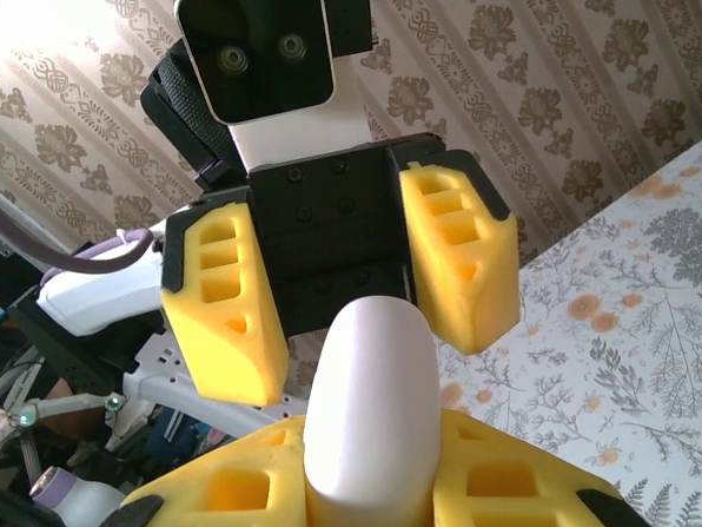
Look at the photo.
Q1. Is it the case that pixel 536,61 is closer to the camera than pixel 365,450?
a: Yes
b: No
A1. b

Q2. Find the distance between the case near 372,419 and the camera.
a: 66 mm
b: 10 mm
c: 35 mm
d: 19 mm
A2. a

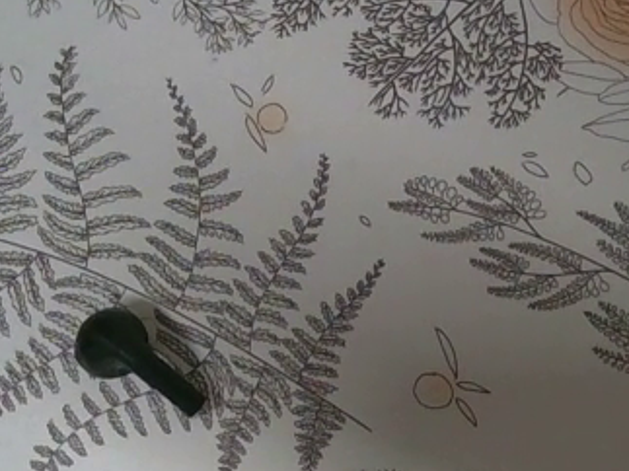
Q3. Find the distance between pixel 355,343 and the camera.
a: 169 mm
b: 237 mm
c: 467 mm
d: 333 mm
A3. a

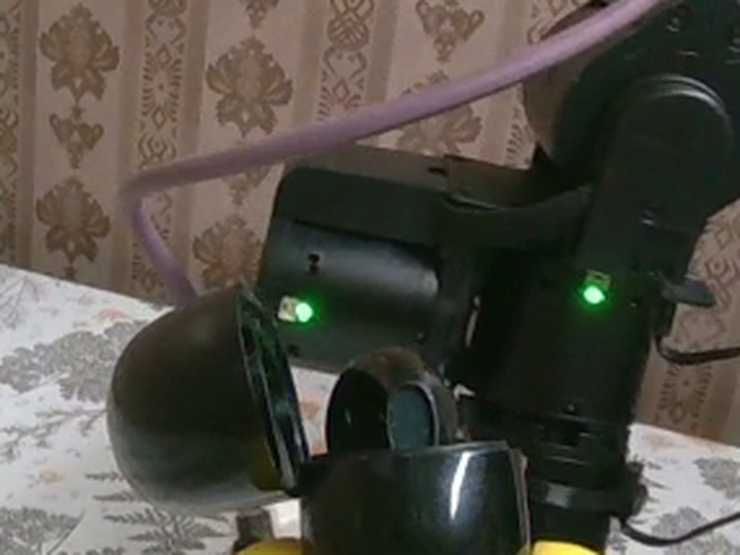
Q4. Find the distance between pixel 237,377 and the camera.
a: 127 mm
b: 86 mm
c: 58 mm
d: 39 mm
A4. b

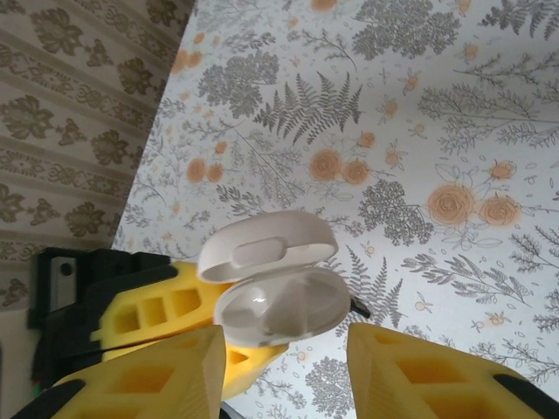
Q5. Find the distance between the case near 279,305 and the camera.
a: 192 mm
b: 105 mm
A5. b

